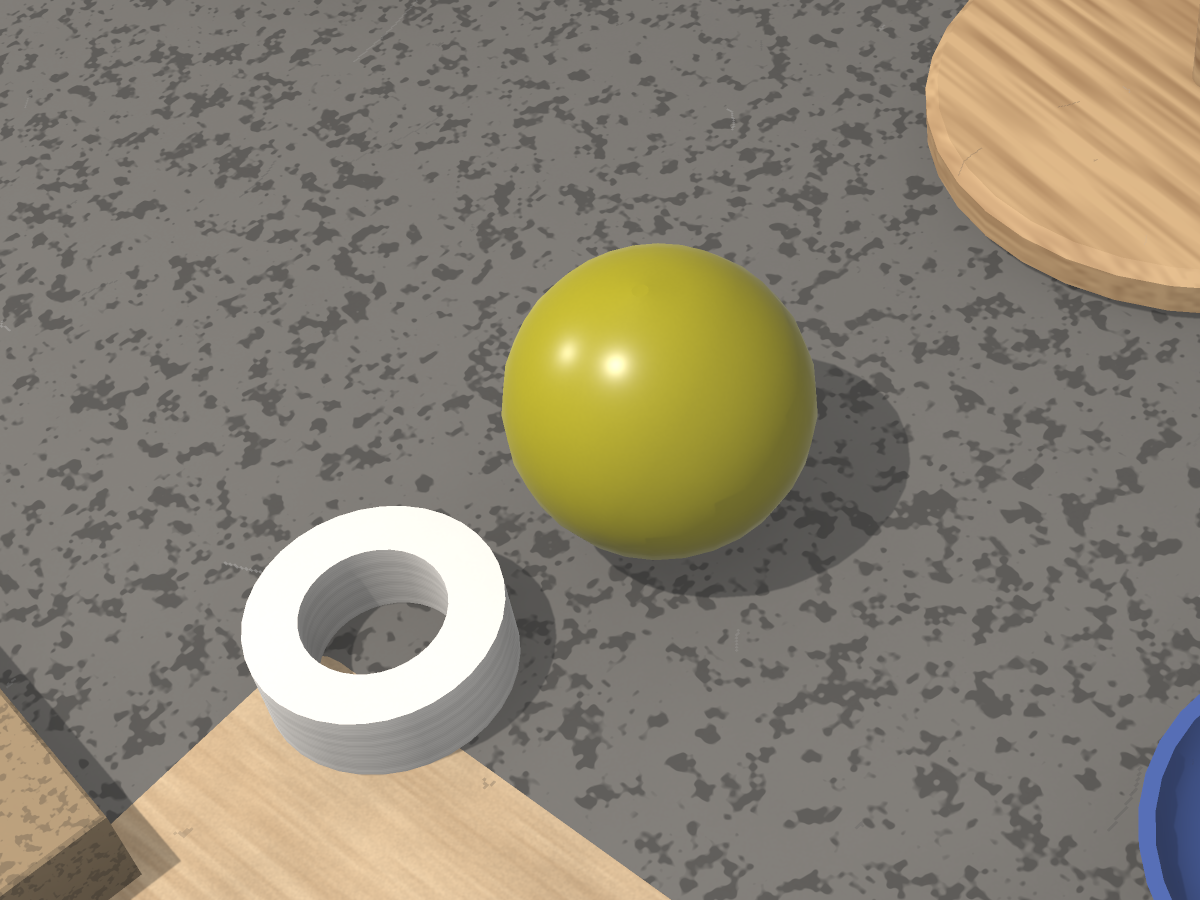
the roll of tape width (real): 5.4 cm
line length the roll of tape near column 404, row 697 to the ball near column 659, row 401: 7.9 cm
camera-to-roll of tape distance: 40.8 cm
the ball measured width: 6.5 cm
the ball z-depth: 39.8 cm
